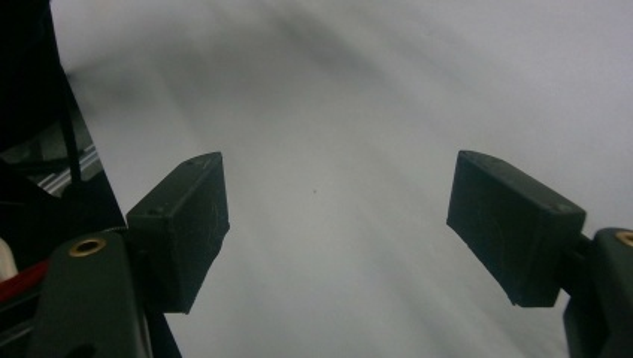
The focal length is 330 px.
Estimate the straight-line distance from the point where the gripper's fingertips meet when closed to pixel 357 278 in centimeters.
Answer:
7.5

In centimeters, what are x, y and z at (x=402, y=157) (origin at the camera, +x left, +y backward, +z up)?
(-5.1, -19.3, 1.3)

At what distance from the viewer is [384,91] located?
0.708 ft

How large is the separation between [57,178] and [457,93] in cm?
142.0

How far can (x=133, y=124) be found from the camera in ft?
0.875

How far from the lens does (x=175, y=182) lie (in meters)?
0.085

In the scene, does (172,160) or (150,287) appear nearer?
(150,287)

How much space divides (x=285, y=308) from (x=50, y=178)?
139.8 centimetres

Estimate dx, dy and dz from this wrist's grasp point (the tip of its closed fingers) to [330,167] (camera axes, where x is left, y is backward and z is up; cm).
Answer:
(0.0, -9.0, 1.3)

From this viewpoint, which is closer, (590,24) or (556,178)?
(556,178)

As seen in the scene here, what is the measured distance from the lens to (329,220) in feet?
0.615

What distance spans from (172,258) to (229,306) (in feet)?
0.403

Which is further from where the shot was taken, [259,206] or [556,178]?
[259,206]

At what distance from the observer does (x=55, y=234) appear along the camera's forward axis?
278 mm

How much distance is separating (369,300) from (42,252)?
0.925 ft

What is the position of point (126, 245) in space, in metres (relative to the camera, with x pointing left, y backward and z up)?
(0.041, -0.070, -0.015)

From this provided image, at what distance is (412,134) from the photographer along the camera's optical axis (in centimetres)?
19.7

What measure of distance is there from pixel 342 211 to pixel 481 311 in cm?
8.4

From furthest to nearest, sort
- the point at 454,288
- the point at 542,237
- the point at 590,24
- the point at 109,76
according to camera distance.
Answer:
the point at 109,76, the point at 590,24, the point at 454,288, the point at 542,237

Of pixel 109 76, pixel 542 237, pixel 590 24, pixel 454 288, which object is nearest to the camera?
pixel 542 237

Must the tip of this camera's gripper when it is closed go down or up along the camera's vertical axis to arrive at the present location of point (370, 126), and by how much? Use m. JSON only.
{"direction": "up", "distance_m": 0.040}

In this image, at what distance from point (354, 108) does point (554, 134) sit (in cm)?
11.4

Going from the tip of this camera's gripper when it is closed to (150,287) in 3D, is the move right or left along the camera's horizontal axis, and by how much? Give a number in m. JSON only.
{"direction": "left", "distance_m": 0.047}

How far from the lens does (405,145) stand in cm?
19.5

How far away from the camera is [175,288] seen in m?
0.074

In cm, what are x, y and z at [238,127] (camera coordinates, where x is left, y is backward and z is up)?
(5.6, -23.5, 3.7)

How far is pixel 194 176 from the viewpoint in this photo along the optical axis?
0.284 feet
